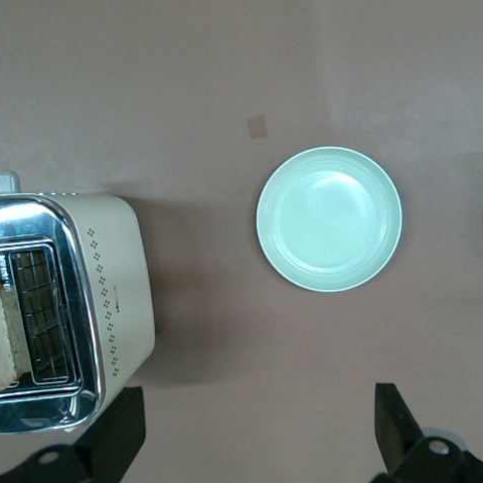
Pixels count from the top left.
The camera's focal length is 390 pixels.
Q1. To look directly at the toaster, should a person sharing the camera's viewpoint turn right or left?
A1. Left.

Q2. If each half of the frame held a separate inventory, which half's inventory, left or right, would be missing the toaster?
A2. Right.

